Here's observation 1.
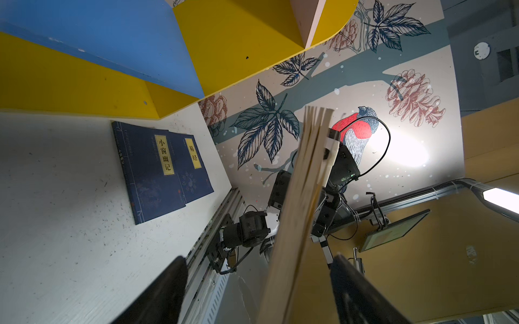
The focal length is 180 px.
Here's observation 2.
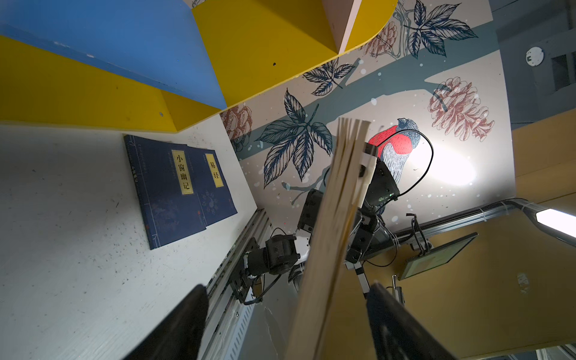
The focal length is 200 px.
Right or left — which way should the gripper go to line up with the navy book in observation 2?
Left.
